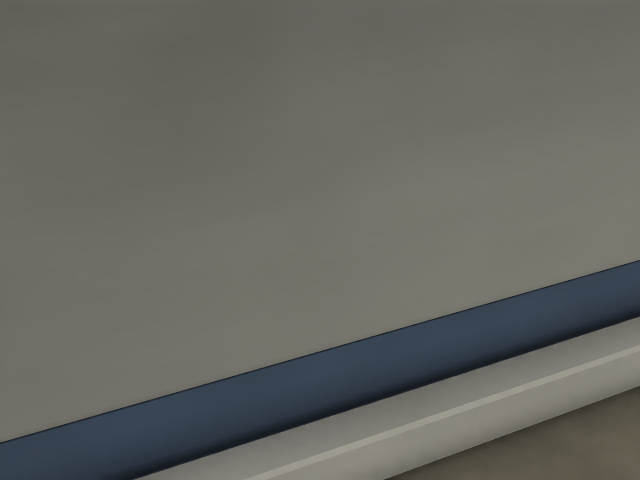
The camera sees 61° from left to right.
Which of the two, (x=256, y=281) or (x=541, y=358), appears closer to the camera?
(x=256, y=281)

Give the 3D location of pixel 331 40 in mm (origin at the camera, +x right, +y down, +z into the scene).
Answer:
(7, -118, 323)

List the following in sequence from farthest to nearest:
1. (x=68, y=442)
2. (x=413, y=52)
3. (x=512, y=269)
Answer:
1. (x=512, y=269)
2. (x=68, y=442)
3. (x=413, y=52)

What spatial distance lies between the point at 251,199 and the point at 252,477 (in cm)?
23.4

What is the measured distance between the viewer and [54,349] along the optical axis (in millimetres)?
368

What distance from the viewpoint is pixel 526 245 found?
482 mm

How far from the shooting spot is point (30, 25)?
26.6cm

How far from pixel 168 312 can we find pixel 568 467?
0.404 meters

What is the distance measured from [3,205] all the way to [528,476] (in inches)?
19.29

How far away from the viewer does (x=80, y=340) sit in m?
0.371

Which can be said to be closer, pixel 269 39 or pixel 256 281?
pixel 269 39

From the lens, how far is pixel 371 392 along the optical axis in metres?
0.512

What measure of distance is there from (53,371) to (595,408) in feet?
1.708

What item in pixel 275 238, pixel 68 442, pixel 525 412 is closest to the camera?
pixel 275 238

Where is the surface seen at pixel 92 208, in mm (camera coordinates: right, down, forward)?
(-136, -19, 326)

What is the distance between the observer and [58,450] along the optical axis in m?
0.414

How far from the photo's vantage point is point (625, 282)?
0.564 metres

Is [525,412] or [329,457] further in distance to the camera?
[525,412]

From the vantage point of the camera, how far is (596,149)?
1.473 ft

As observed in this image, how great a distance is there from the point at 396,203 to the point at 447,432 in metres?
0.236

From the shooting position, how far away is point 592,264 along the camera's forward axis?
20.90 inches

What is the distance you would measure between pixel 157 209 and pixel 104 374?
139 mm

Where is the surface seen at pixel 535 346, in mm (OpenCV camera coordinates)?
(224, 111, 568)
